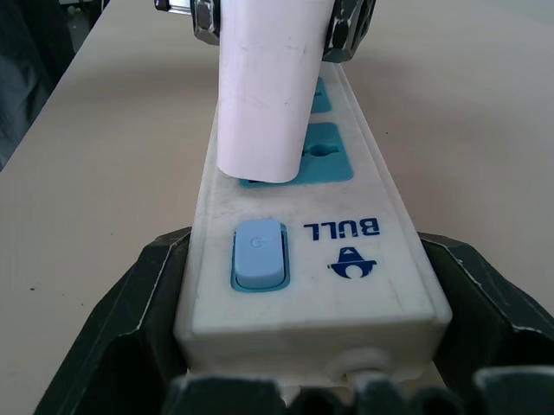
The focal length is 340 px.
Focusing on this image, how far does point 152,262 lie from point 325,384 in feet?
0.158

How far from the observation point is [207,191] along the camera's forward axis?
0.315 feet

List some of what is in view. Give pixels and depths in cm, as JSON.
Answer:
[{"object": "switch", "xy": [257, 253], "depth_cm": 7.5}, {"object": "white charger", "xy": [265, 94], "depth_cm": 8.0}]

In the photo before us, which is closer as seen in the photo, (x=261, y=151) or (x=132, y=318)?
(x=132, y=318)

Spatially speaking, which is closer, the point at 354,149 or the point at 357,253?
the point at 357,253

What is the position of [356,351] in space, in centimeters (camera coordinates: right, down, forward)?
(1.7, 3.0, 7.0)

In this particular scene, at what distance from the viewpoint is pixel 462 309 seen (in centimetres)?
6.7

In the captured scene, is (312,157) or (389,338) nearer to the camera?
(389,338)

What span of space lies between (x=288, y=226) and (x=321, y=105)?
65 millimetres

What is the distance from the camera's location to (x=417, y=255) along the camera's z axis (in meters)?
0.075

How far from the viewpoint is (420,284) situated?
2.75 inches

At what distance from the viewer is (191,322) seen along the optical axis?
6.7 cm

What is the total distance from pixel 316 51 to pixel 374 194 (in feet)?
0.127

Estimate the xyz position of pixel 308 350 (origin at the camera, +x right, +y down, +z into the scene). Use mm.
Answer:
(8, 30, 70)

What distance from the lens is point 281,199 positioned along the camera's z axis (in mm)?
91

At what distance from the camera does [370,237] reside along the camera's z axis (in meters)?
0.080

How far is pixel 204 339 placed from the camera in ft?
0.217

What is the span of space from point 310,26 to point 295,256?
0.051 m
